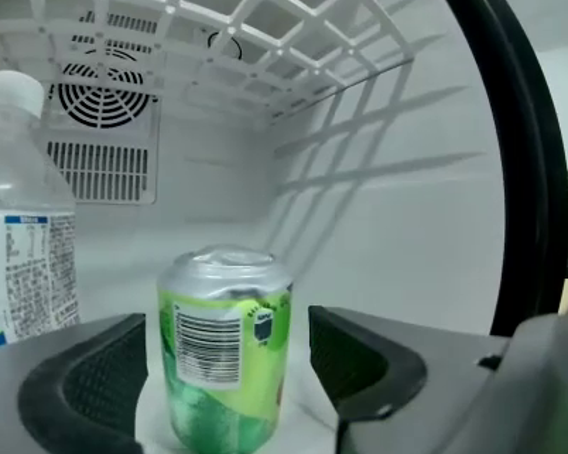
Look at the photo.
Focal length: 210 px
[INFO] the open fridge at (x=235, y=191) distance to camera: 21.5 cm
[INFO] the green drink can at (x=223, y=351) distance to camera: 7.6 cm
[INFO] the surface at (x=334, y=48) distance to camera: 15.6 cm
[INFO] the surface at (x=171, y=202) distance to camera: 17.2 cm
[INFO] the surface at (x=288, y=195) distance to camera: 21.3 cm
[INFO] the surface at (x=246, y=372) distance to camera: 8.0 cm
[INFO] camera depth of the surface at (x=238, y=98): 16.7 cm
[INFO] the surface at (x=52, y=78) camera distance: 7.3 cm
